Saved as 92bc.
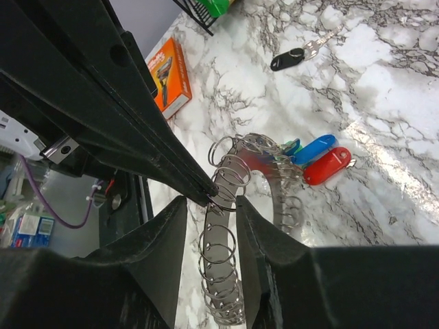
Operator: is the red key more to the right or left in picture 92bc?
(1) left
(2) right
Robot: (2)
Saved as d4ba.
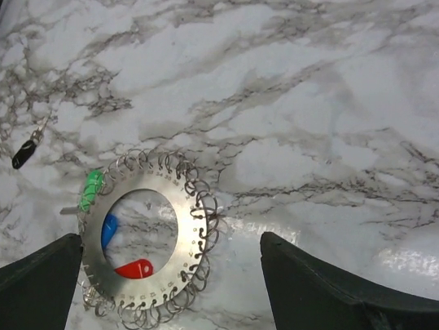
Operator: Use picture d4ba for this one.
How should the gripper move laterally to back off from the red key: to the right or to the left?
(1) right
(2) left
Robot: (1)
